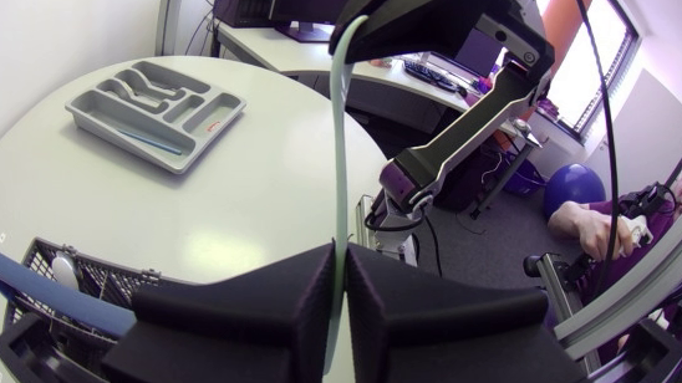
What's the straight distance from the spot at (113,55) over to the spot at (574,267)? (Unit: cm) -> About 151.7 centimeters.
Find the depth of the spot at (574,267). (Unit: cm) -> About 45.6 centimeters.
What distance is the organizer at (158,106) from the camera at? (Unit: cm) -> About 50.0 centimeters.
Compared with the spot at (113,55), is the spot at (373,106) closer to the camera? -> No.
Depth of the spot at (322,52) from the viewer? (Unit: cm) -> About 118.3 centimeters.
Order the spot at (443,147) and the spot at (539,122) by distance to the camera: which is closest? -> The spot at (443,147).
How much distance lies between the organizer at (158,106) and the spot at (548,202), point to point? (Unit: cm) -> About 304.4 centimeters.
